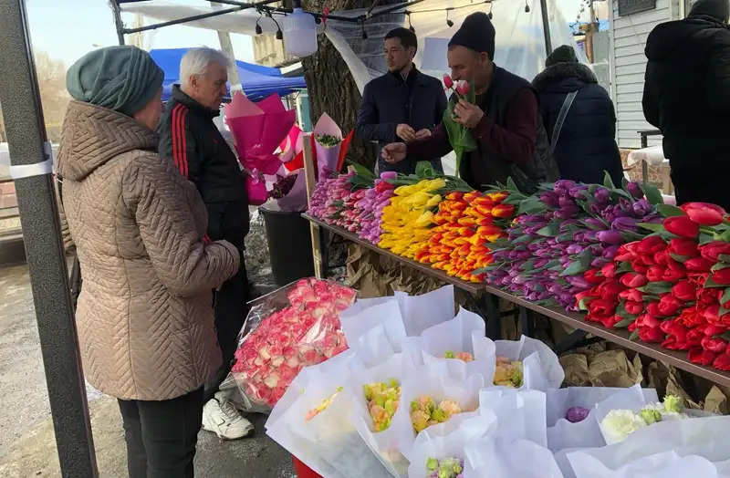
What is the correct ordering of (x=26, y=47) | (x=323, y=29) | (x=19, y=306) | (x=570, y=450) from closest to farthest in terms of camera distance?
1. (x=570, y=450)
2. (x=26, y=47)
3. (x=323, y=29)
4. (x=19, y=306)

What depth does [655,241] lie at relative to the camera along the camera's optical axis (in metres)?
1.54

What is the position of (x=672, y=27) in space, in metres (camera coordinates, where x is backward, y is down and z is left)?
(-2.54, -0.90, -1.31)

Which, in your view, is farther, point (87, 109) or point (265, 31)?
point (265, 31)

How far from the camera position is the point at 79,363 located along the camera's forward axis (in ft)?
5.54

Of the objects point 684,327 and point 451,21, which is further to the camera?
point 451,21

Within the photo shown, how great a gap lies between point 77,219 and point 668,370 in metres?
1.92

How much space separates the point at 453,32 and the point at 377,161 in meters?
1.64

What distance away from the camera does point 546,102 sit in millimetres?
2971

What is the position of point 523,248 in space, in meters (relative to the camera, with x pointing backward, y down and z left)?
(-2.04, 0.03, -0.54)

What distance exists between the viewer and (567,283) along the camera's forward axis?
6.13ft

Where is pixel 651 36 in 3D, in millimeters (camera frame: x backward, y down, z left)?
(-2646, -894, -1269)

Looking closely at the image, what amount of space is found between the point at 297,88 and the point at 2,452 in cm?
979

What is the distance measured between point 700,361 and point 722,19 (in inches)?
69.3

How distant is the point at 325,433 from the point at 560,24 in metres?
5.08

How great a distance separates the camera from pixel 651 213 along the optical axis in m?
1.66

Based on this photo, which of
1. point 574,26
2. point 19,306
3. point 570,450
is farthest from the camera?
point 574,26

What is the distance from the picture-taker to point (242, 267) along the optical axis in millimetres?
3801

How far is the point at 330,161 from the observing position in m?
3.75

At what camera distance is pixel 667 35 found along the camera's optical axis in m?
2.56

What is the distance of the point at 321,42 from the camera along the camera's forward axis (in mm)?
5020

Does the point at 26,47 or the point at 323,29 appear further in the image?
the point at 323,29

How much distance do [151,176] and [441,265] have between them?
4.18 feet
